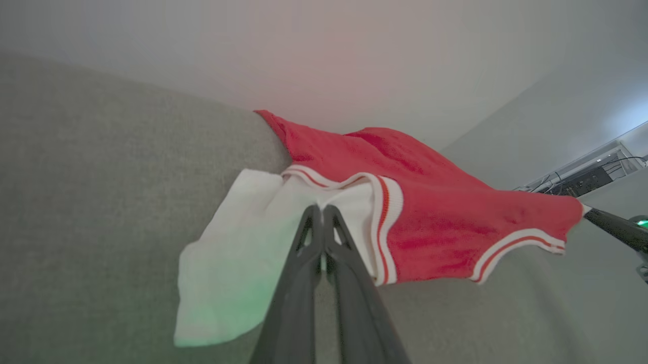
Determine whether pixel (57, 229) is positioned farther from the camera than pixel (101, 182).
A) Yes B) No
B) No
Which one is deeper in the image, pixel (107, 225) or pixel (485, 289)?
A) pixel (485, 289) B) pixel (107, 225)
A) pixel (485, 289)
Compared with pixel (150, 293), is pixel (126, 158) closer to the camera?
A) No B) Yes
A) No
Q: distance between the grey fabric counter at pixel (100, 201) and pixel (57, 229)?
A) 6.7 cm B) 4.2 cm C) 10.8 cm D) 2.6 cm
D) 2.6 cm
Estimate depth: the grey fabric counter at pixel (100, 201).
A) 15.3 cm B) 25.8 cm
A) 15.3 cm
